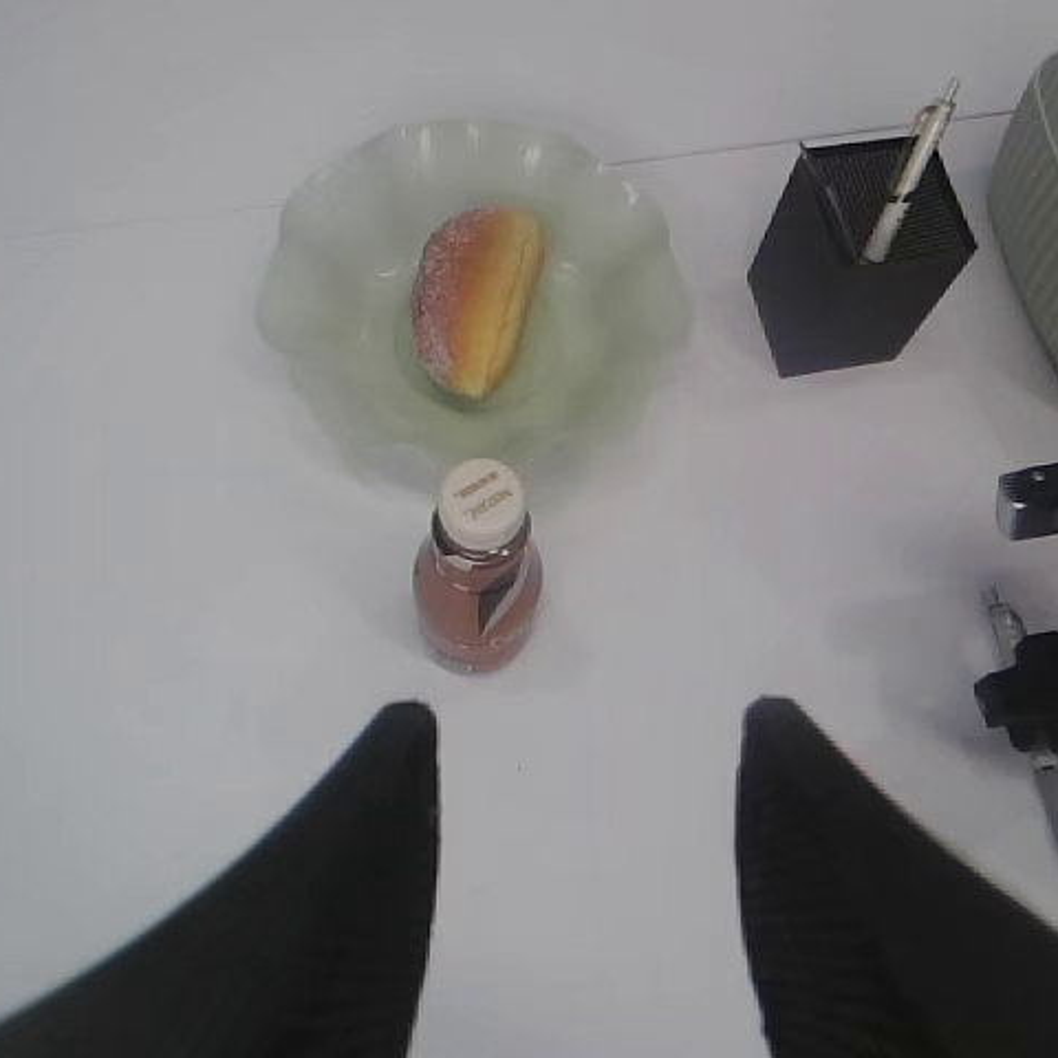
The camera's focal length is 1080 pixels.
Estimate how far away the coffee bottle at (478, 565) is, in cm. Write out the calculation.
Real span ≈ 5.2 cm
Endpoints: (415, 565), (541, 565)
Span in pixels = 541 − 415 = 126 px
Distance from the camera = focal length × real span ÷ span in pixels = 1080 × 5.2 ÷ 126 = 44.6 cm
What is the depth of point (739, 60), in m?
0.70
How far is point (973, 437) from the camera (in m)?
0.61
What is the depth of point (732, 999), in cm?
48.5
